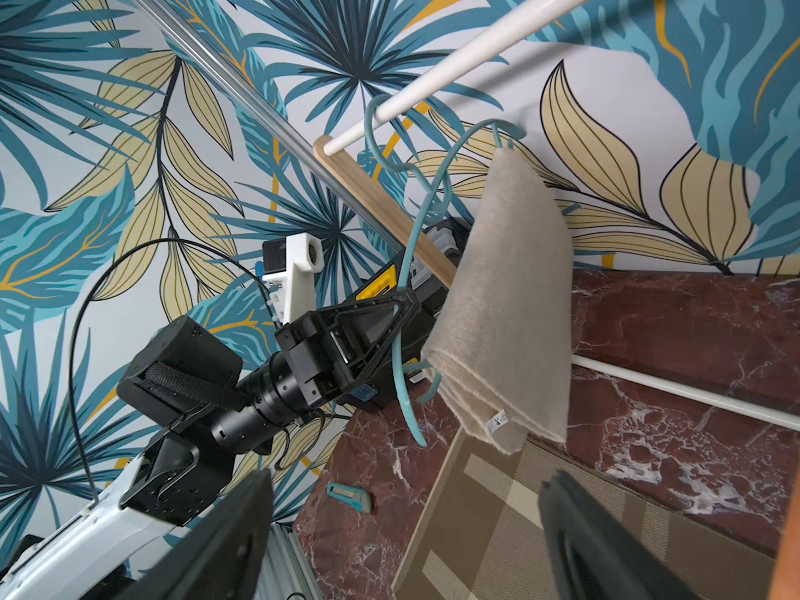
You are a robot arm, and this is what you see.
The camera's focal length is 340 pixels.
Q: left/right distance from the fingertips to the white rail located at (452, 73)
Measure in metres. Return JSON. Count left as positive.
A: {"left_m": -0.027}
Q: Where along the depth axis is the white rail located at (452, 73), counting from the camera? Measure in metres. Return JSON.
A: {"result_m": 0.208}
